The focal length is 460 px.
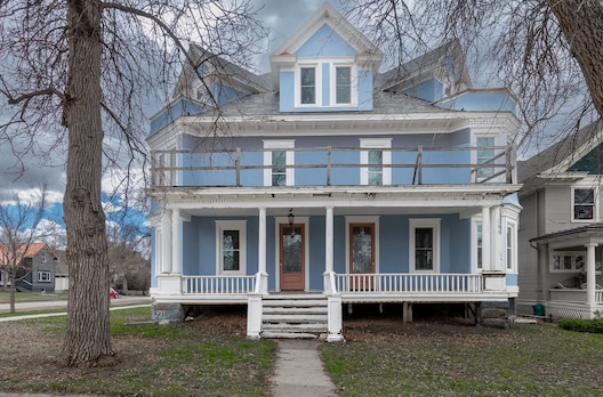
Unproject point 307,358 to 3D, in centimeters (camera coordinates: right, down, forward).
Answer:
(12, 299, 870)

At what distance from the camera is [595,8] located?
6561 millimetres

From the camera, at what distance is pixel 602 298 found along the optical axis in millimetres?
17248

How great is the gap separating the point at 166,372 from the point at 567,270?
18.6 meters

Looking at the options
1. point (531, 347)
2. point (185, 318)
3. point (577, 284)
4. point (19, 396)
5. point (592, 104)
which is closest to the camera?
point (19, 396)

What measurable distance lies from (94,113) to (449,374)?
7.01 m

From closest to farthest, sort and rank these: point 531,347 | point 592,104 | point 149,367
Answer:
point 149,367 < point 592,104 < point 531,347

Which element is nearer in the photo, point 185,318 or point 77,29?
point 77,29

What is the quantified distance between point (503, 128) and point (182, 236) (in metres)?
10.8

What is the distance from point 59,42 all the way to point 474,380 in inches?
344

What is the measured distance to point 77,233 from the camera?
287 inches

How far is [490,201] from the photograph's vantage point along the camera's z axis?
499 inches

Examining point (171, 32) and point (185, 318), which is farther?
point (185, 318)

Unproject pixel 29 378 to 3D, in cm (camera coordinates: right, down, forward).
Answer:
(-363, 240, 641)

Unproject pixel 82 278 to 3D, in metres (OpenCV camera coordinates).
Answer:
(-3.33, 1.23, 7.26)

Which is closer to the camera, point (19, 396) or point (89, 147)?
point (19, 396)

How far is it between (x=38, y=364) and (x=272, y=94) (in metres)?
11.9

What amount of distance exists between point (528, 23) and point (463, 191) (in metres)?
5.53

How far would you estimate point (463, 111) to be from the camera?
14.5 metres

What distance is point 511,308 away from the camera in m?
16.1

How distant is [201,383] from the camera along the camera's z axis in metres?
6.28

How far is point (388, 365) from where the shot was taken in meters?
7.85

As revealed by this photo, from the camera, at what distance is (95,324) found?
7244 mm
